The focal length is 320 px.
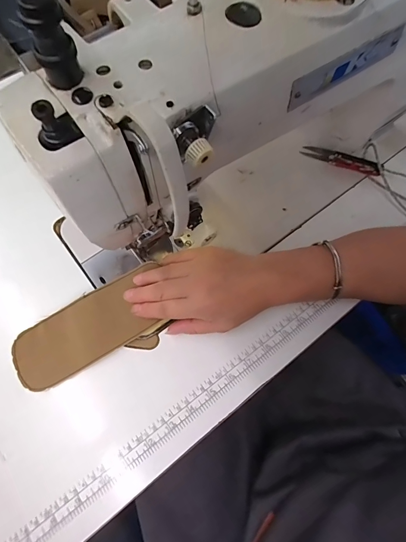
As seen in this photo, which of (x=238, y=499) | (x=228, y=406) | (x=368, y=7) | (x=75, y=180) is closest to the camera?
(x=75, y=180)

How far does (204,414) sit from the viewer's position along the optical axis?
330 millimetres

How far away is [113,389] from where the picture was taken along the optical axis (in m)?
0.335

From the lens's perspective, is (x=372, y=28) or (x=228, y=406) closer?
(x=372, y=28)

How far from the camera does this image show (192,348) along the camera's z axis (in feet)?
1.140

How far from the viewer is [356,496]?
30.6 centimetres

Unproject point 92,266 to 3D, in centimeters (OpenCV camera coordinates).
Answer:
(-12.9, -0.5, 37.6)

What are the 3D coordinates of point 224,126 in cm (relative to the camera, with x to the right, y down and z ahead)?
(1.3, -9.1, 20.4)

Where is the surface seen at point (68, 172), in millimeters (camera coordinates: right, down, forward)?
(-71, -52, 170)

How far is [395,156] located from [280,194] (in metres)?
0.187

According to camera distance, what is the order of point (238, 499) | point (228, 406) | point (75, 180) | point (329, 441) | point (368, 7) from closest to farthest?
point (75, 180), point (368, 7), point (228, 406), point (238, 499), point (329, 441)

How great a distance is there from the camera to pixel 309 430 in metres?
0.459

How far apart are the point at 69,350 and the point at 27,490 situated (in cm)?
13.0

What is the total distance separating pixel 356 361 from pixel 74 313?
16.39 inches

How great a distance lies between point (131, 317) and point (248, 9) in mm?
284

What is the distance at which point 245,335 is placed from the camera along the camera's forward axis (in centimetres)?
35.7

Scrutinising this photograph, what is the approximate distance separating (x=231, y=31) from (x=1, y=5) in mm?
1555

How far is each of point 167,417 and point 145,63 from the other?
301 mm

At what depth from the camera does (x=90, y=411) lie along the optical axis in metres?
0.330

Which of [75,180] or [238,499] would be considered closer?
[75,180]

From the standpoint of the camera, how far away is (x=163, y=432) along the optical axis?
0.322 metres

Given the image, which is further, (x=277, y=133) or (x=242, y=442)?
(x=242, y=442)

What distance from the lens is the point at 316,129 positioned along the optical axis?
15.82 inches
